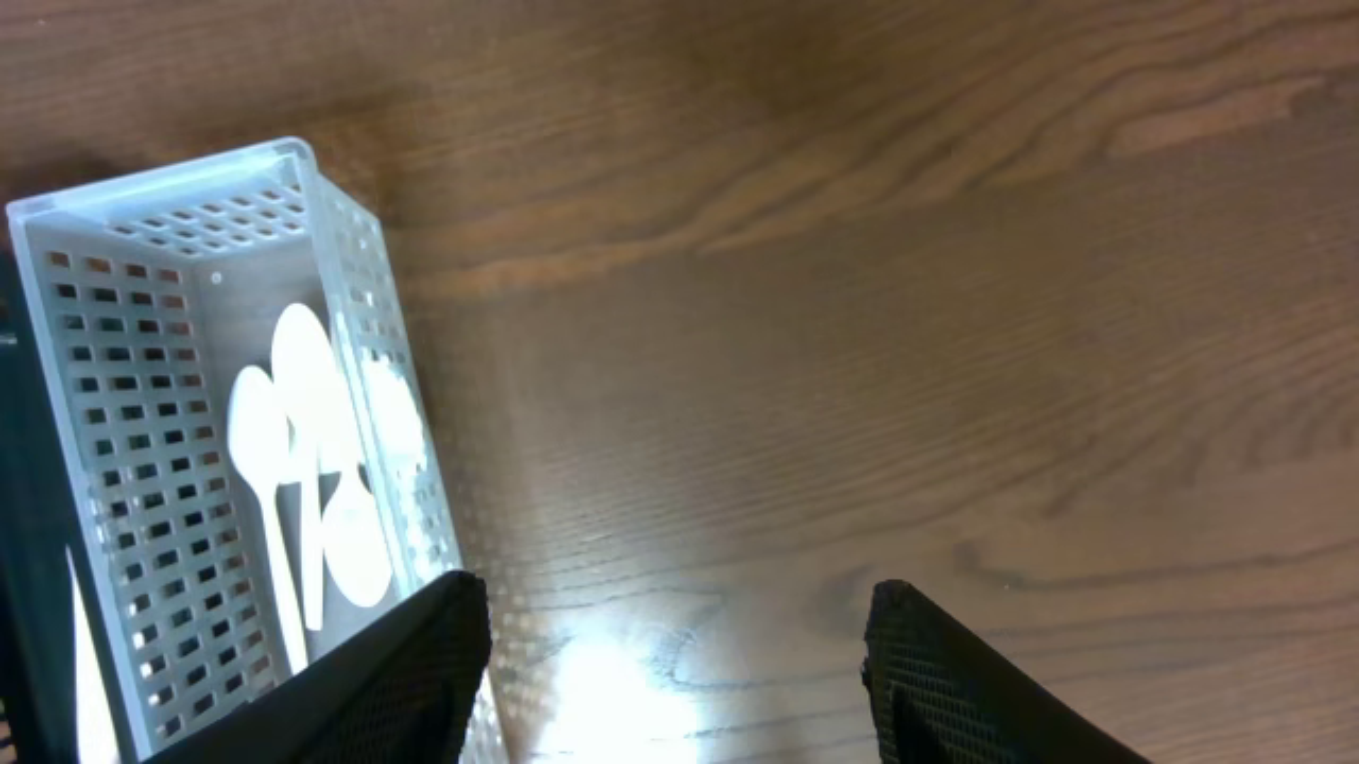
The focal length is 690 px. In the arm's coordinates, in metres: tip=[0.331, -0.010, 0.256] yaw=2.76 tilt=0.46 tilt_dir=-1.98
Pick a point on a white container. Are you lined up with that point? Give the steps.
White container: pixel (173, 253)
Going straight down, the gripper lands at: (668, 459)
Offset right in the picture ≈ -0.246 m
Offset up in the picture ≈ 0.103 m
Picture right, in the arm's axes = (cos(yaw), sin(yaw)) = (cos(2.76), sin(2.76)) = (-0.928, 0.372)
Picture up, in the arm's axes = (-sin(yaw), cos(yaw)) = (-0.372, -0.928)
Move = offset right * picture right + offset up * picture up = -0.246 * (-0.928, 0.372) + 0.103 * (-0.372, -0.928) = (0.190, -0.187) m
New position = tip + move = (0.331, -0.010) + (0.190, -0.187) = (0.521, -0.197) m
Distance to move = sqrt(0.190^2 + (-0.187)^2) = 0.267 m
Lined up (within 0.02 m)? 0.267 >= 0.02, so no
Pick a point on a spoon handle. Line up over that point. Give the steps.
Spoon handle: pixel (281, 574)
Going straight down, the gripper lands at: (668, 459)
Offset right in the picture ≈ -0.201 m
Offset up in the picture ≈ -0.060 m
Picture right, in the arm's axes = (cos(yaw), sin(yaw)) = (cos(2.76), sin(2.76)) = (-0.928, 0.372)
Picture up, in the arm's axes = (-sin(yaw), cos(yaw)) = (-0.372, -0.928)
Move = offset right * picture right + offset up * picture up = -0.201 * (-0.928, 0.372) + (-0.060) * (-0.372, -0.928) = (0.209, -0.019) m
New position = tip + move = (0.331, -0.010) + (0.209, -0.019) = (0.540, -0.029) m
Distance to move = sqrt(0.209^2 + (-0.019)^2) = 0.210 m
Lined up to begin with (within 0.02 m)? 0.210 >= 0.02, so no
